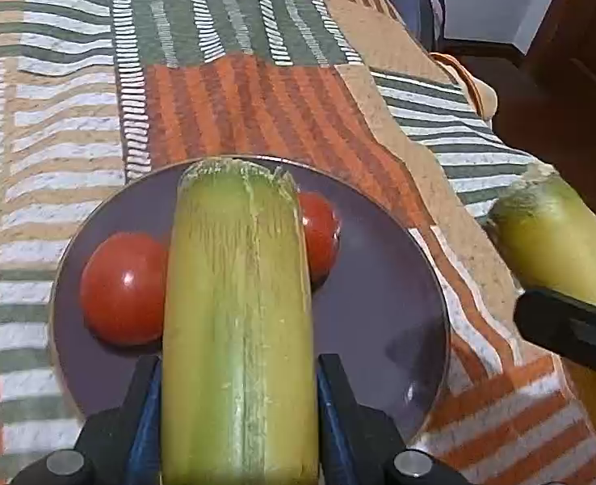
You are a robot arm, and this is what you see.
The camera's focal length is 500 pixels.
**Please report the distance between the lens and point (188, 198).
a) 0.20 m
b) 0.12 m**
b) 0.12 m

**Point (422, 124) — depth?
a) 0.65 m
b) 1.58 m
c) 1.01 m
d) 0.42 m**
d) 0.42 m

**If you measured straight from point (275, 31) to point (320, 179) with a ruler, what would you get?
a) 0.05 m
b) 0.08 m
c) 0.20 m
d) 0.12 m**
c) 0.20 m

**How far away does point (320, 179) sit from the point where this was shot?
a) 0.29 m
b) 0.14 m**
a) 0.29 m

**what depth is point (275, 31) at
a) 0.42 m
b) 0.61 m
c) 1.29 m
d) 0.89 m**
a) 0.42 m

